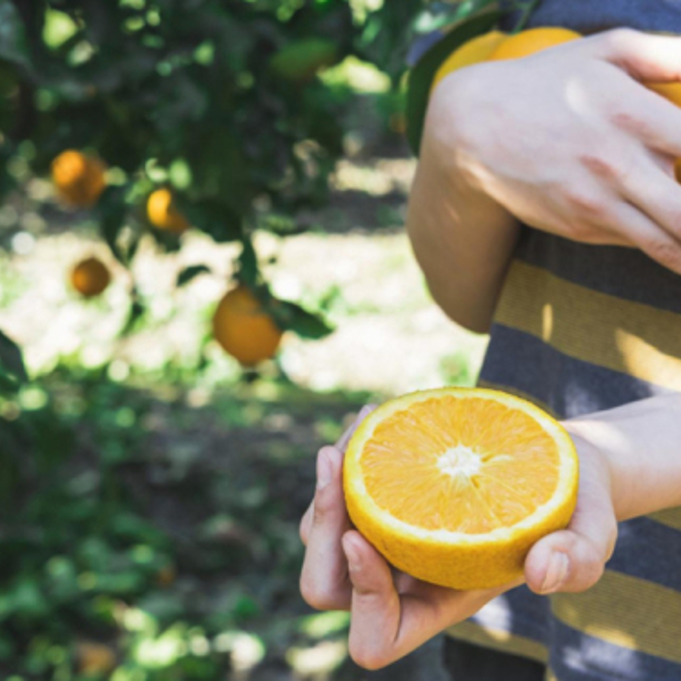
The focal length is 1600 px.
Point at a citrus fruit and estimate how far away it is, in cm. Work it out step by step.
Location: (460, 483)
Endpoints: (345, 485), (576, 483)
Size in the image = √((576 − 345)² + (485 − 483)²) = 231 px
Physical size ≈ 7.5 cm
Depth = focal length × physical size ÷ size in the image = 1600 × 7.5 ÷ 231 = 51.9 cm
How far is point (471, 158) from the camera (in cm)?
58.4
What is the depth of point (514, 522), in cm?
50.2
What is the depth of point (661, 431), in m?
0.498
